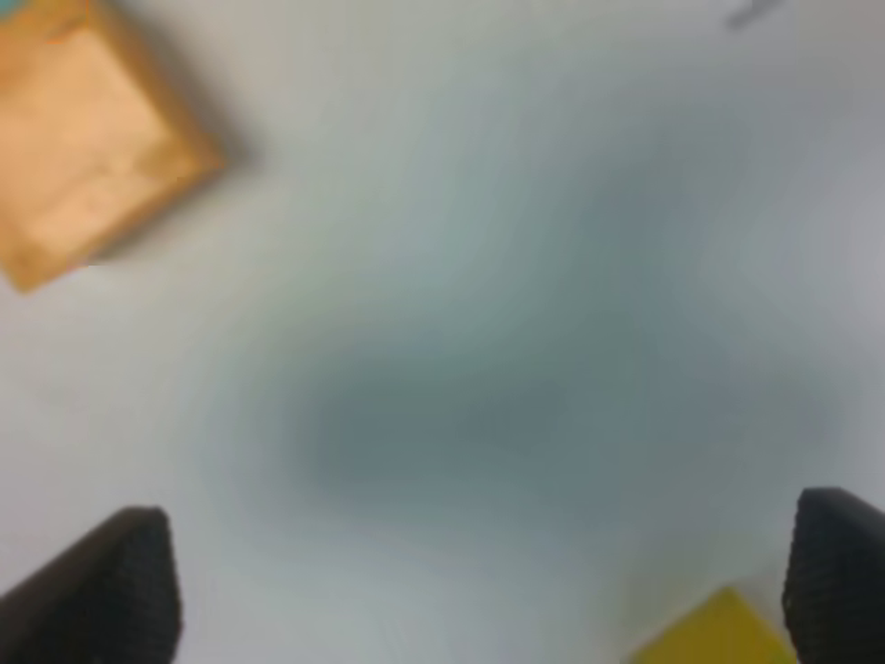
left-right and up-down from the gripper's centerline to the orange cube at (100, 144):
67 mm left, 44 mm up.
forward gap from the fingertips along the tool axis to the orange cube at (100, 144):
67 mm.
